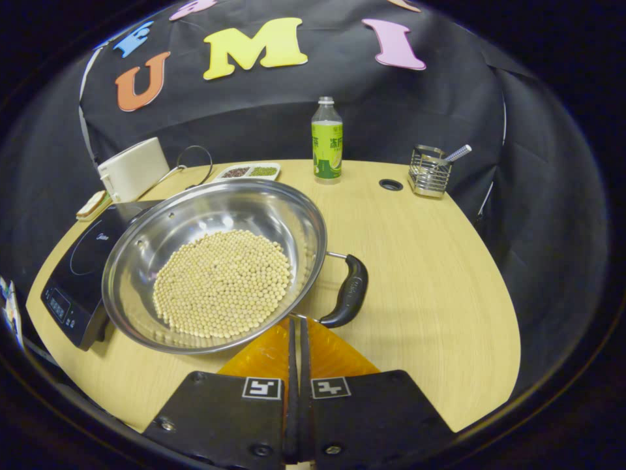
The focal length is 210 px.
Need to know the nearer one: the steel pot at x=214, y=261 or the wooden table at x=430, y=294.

The wooden table.

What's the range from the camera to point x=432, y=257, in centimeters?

26.9 cm.

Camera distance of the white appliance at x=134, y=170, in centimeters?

41.4 cm.

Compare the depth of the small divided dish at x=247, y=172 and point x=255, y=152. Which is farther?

Point x=255, y=152.

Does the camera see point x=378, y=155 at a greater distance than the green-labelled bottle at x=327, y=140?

Yes.

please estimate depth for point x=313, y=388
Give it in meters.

0.062 m.

